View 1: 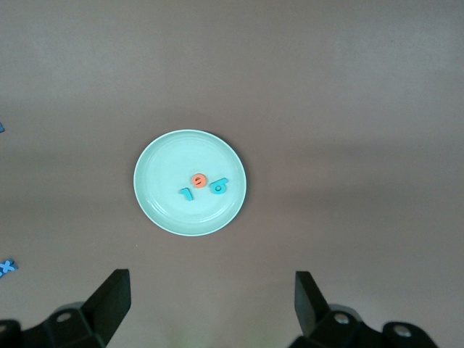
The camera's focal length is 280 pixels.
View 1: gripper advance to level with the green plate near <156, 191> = 357 mm
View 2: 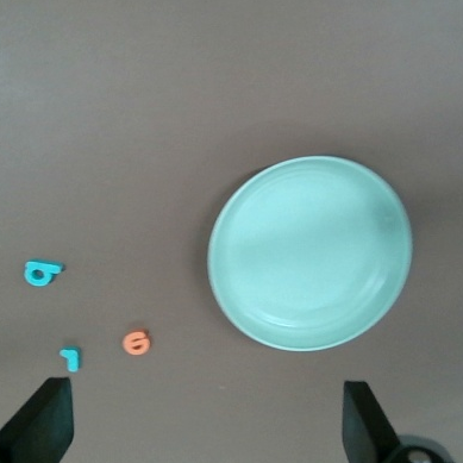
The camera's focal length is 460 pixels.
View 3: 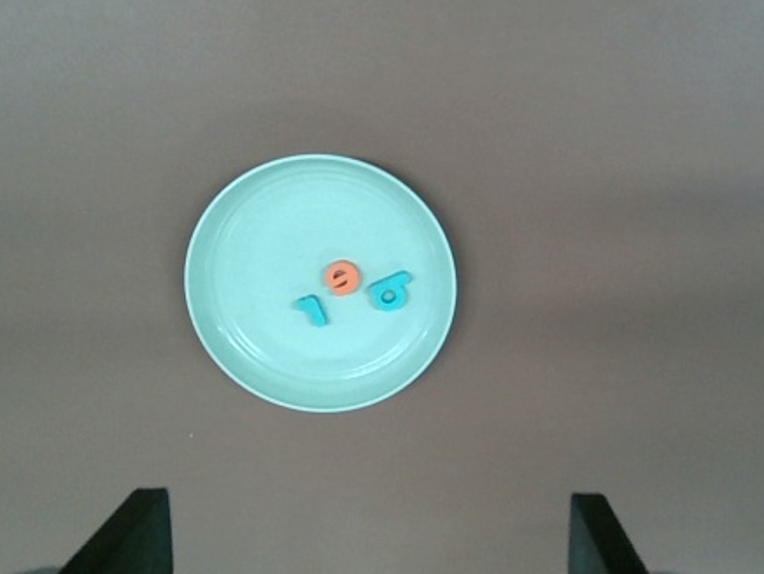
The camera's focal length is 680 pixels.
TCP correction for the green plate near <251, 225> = left by 112 mm; up by 46 mm
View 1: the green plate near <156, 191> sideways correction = left by 129 mm
